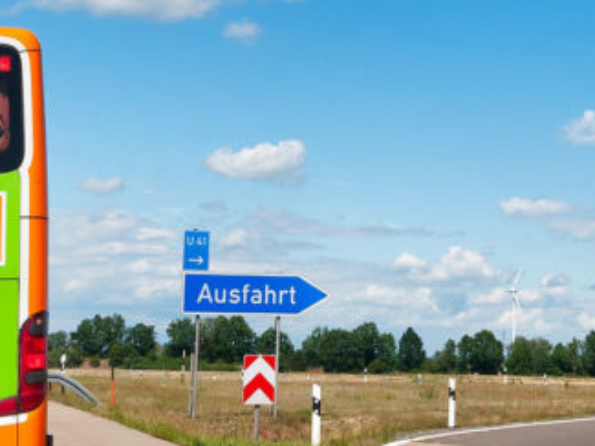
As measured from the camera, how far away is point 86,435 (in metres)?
17.3

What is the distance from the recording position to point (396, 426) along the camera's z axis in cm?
2107

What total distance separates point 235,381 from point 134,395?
2665 centimetres

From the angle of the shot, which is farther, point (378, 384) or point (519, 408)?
point (378, 384)

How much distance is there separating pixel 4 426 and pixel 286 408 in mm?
19953

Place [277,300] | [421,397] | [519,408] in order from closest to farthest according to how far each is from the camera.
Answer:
[277,300] → [519,408] → [421,397]

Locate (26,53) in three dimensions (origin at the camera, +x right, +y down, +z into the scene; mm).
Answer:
(-2010, -1257, 8287)

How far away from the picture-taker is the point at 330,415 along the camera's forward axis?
23917 mm

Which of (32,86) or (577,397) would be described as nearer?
(32,86)

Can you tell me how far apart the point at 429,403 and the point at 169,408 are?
33.3ft

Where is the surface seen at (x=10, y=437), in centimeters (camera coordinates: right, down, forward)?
(-200, 149, 775)

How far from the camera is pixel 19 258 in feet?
25.8

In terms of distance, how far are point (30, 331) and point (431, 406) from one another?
23725mm

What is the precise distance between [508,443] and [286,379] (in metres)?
56.7

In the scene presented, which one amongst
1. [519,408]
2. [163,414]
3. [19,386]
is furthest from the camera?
[519,408]

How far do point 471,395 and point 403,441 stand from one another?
23410 millimetres

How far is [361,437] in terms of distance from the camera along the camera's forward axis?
704 inches

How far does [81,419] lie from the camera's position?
21.0 m

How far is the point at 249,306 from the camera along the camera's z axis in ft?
60.8

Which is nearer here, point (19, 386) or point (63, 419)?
point (19, 386)

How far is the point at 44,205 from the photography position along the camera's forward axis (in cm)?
802

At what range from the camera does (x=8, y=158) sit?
314 inches

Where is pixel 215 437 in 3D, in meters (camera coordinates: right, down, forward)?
(-1.24, 3.23, 16.93)
